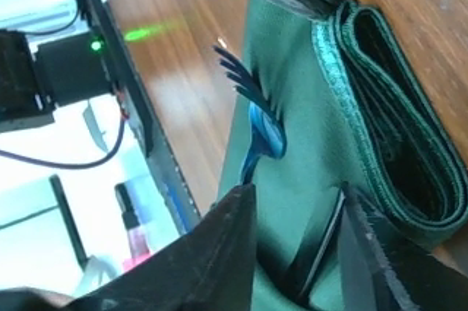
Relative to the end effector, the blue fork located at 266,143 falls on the left.
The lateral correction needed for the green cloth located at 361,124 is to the right.
